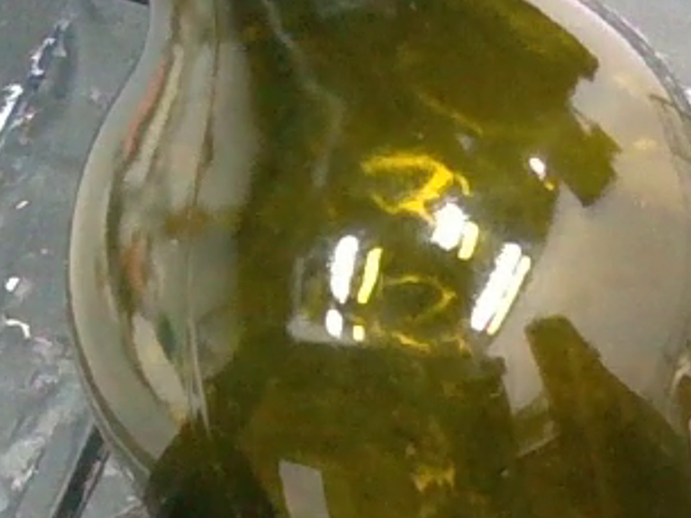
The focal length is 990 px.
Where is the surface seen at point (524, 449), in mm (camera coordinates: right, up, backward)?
(15, -16, -82)

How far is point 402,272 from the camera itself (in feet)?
0.264

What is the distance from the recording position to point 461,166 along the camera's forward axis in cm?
8.1

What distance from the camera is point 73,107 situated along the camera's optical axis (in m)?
0.317

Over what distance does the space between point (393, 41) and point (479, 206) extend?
1.6 cm

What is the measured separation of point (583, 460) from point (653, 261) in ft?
0.061

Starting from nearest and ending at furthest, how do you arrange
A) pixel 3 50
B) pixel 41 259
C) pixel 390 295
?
pixel 390 295, pixel 41 259, pixel 3 50

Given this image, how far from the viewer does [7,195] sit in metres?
0.306

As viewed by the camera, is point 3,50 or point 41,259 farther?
point 3,50

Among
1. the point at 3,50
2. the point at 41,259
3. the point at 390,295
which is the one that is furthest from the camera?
the point at 3,50

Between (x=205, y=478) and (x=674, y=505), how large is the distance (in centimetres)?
4.4

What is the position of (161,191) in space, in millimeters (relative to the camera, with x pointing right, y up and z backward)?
(-15, 6, -90)

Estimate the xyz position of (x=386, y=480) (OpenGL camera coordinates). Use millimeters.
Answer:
(4, -19, -83)

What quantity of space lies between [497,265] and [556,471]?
0.063 ft

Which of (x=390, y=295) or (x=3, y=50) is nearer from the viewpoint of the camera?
(x=390, y=295)

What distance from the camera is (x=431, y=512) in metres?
0.084

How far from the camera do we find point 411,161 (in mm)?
82

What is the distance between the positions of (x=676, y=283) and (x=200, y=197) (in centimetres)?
4.2

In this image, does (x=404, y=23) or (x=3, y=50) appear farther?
(x=3, y=50)

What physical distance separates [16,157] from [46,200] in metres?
0.017

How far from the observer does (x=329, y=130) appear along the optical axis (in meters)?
0.084

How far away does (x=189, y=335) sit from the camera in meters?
0.087

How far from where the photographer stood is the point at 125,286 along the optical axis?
3.63 inches
